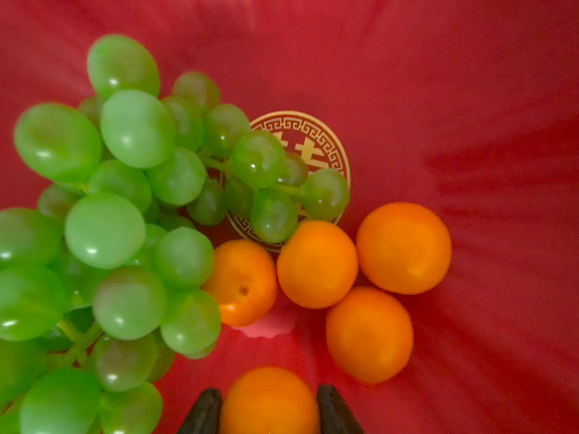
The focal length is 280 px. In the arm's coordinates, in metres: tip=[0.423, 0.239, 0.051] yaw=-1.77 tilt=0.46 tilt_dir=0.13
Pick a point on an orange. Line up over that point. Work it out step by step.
Orange: pixel (268, 428)
Where the gripper would land: (264, 400)
Error right in the image ≈ 0.004 m
Error up in the image ≈ 0.004 m
Image right, in the arm's axes = (cos(yaw), sin(yaw)) = (cos(-1.77), sin(-1.77)) = (-0.198, -0.980)
Image up, in the arm's axes = (-sin(yaw), cos(yaw)) = (0.980, -0.198)
Move = error right × image right + error up × image up = 0.004 × (-0.198, -0.980) + 0.004 × (0.980, -0.198) = (0.003, -0.005) m
Target = tip + move = (0.423, 0.239) + (0.003, -0.005) = (0.426, 0.234) m
Length of the move = √(0.003² + (-0.005)²) = 0.006 m
Already lined up (within 0.02 m)? 0.006 < 0.02, so yes
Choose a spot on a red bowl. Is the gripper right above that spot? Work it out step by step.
Red bowl: pixel (521, 127)
Where the gripper would land: (264, 400)
Error right in the image ≈ 0.087 m
Error up in the image ≈ 0.087 m
Image right, in the arm's axes = (cos(yaw), sin(yaw)) = (cos(-1.77), sin(-1.77)) = (-0.198, -0.980)
Image up, in the arm's axes = (-sin(yaw), cos(yaw)) = (0.980, -0.198)
Move = error right × image right + error up × image up = 0.087 × (-0.198, -0.980) + 0.087 × (0.980, -0.198) = (0.068, -0.102) m
Target = tip + move = (0.423, 0.239) + (0.068, -0.102) = (0.491, 0.137) m
Length of the move = √(0.068² + (-0.102)²) = 0.123 m
Lined up (within 0.02 m)? 0.123 ≥ 0.02, so no
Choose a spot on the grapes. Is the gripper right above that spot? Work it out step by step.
Grapes: pixel (105, 229)
Where the gripper would land: (264, 400)
Error right in the image ≈ -0.034 m
Error up in the image ≈ 0.055 m
Image right, in the arm's axes = (cos(yaw), sin(yaw)) = (cos(-1.77), sin(-1.77)) = (-0.198, -0.980)
Image up, in the arm's axes = (-sin(yaw), cos(yaw)) = (0.980, -0.198)
Move = error right × image right + error up × image up = -0.034 × (-0.198, -0.980) + 0.055 × (0.980, -0.198) = (0.061, 0.022) m
Target = tip + move = (0.423, 0.239) + (0.061, 0.022) = (0.484, 0.261) m
Length of the move = √(0.061² + 0.022²) = 0.065 m
Lined up (within 0.02 m)? 0.065 ≥ 0.02, so no
